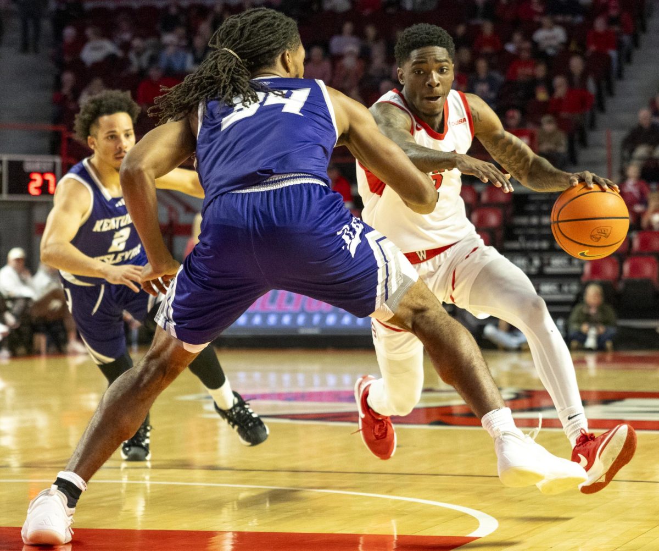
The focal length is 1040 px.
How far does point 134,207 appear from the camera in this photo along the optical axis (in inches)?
139

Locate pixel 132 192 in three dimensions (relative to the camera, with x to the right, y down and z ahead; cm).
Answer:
(-67, -28, 350)

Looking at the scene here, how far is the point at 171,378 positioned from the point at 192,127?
0.90 m

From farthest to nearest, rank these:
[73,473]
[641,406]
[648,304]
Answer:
[648,304]
[641,406]
[73,473]

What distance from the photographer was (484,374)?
11.5ft

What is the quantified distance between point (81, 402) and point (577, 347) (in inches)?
287

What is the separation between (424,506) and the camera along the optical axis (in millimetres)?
4152

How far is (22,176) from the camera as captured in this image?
13883mm

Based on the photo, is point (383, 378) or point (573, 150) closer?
point (383, 378)

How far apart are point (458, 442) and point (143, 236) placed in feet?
9.60

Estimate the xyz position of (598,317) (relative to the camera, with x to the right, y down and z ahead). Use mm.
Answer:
(3423, 528, 13195)

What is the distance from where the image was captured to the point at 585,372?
10.5 m

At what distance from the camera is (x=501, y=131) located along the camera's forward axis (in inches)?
194

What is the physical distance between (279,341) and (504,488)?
33.5 ft

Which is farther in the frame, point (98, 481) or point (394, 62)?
point (394, 62)

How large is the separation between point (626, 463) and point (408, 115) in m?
1.80

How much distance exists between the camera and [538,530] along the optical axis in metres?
3.68

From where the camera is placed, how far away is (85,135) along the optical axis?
19.2 ft

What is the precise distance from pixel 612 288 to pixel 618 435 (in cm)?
1010

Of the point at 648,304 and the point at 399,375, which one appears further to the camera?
the point at 648,304

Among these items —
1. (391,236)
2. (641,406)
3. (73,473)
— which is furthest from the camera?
(641,406)

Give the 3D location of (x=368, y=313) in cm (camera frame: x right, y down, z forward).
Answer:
(13, 13, 353)

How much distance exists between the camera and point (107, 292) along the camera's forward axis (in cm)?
570
